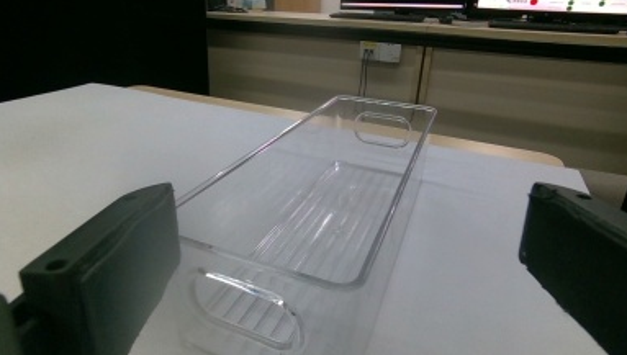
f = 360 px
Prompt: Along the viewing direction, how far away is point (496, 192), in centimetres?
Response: 33.4 cm

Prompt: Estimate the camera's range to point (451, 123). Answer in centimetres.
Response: 149.8 cm

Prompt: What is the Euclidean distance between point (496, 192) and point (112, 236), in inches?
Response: 13.4 in

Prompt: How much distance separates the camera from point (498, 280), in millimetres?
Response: 232 mm

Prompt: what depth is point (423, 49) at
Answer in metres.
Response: 1.401 m

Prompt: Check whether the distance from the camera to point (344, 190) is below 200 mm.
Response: No

